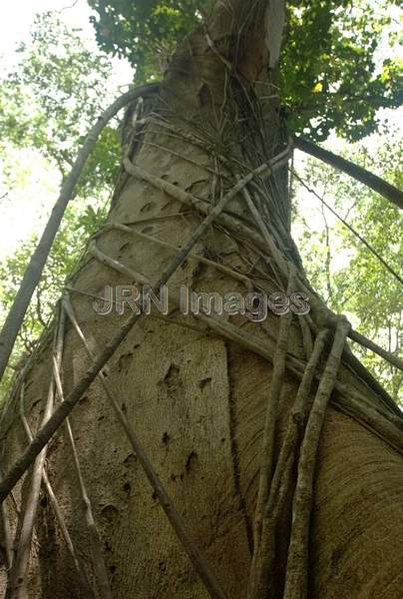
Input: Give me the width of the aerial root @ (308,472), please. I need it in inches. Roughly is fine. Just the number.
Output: 3
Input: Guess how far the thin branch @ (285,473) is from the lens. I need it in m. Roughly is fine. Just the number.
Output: 3.71
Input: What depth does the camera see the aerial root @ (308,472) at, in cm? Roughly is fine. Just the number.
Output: 365
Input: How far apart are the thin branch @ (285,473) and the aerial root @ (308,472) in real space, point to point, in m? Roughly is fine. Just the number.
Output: 0.12
